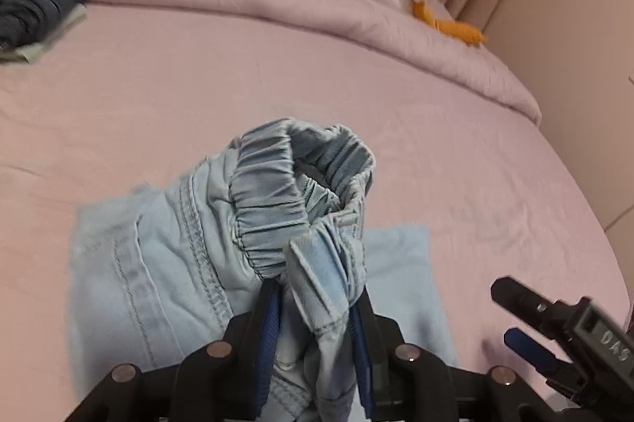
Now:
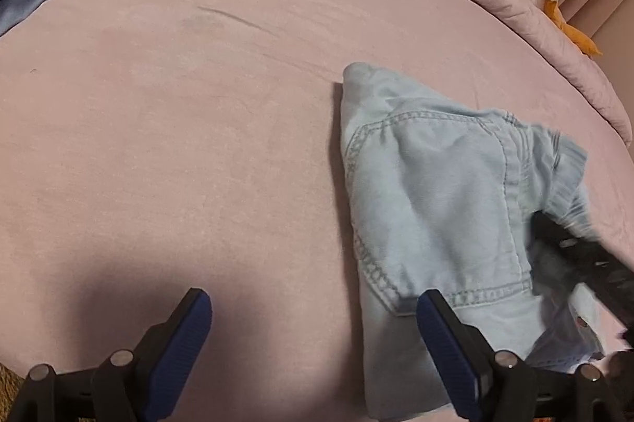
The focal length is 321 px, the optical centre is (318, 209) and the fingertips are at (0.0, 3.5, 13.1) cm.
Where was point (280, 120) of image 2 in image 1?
[38, 270]
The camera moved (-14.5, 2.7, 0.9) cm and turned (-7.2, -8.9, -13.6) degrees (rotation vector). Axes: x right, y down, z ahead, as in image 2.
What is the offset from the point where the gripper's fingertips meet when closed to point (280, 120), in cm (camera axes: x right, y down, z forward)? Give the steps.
Match in image 1: (38, 270)
Lens distortion: too large to triangulate
Estimated depth ≈ 17.1 cm
Right of the camera ≈ -2.1 cm
Down from the camera ≈ -4.9 cm
Offset = (right, down, depth) - fingertips = (-2.1, -4.9, 17.1) - (0.0, 3.5, 13.1) = (-2.1, -8.4, 4.0) cm
Is that point where the fingertips would close? no
